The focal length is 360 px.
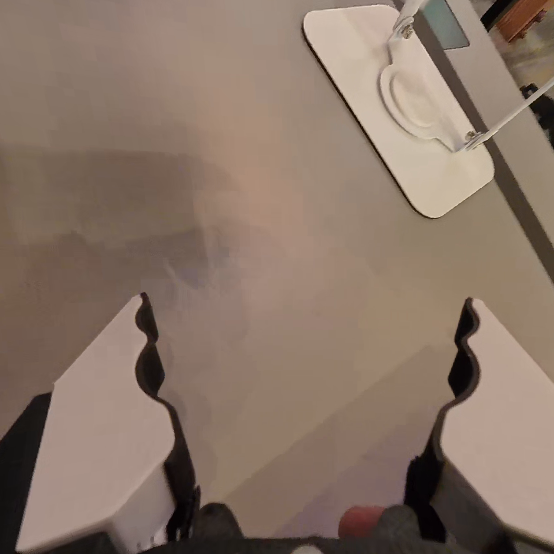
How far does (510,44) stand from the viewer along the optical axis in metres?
2.30

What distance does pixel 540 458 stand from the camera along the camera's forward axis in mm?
61

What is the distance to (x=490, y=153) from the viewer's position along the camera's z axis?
0.43 meters

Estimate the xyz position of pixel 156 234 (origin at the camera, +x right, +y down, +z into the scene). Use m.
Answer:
(-0.073, -0.024, 0.231)

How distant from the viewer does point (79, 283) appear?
0.670 feet

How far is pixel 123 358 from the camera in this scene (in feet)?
0.31

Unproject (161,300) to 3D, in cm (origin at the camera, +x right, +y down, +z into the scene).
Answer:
(-6.8, 1.6, 21.8)

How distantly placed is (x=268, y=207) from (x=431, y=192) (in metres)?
0.18

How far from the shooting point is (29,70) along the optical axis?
0.24 meters

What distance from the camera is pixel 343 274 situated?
0.28m

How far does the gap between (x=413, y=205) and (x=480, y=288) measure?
0.11m

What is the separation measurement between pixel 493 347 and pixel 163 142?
0.779 feet

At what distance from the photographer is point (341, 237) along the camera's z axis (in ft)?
0.96

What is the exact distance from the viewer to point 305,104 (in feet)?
1.07

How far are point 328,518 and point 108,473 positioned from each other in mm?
194

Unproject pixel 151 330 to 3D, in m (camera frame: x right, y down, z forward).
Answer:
(-0.042, 0.019, 0.124)
